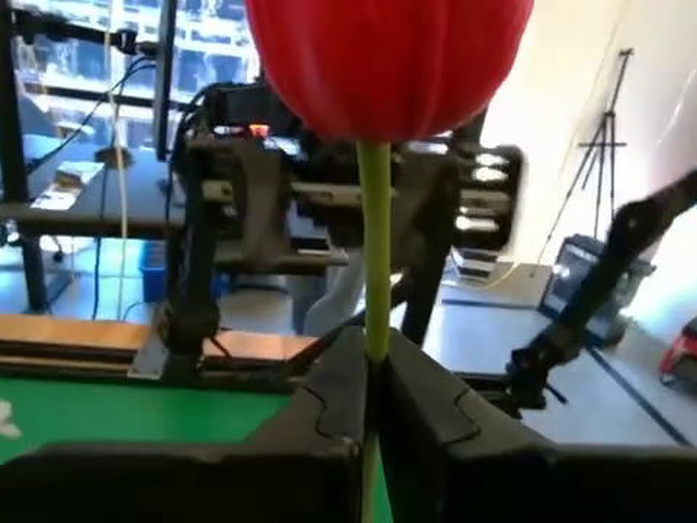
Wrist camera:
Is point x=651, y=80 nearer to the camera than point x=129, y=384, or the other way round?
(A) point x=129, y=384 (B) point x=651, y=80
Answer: (A) point x=129, y=384
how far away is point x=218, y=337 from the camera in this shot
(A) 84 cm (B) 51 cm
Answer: (A) 84 cm
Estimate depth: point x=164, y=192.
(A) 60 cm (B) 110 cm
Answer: (B) 110 cm
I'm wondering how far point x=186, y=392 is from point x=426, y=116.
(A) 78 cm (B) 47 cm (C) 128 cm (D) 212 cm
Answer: (A) 78 cm
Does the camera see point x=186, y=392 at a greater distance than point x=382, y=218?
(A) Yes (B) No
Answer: (A) Yes
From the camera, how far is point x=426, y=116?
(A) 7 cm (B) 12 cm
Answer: (A) 7 cm
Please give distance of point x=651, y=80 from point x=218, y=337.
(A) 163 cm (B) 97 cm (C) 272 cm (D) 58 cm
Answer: (C) 272 cm
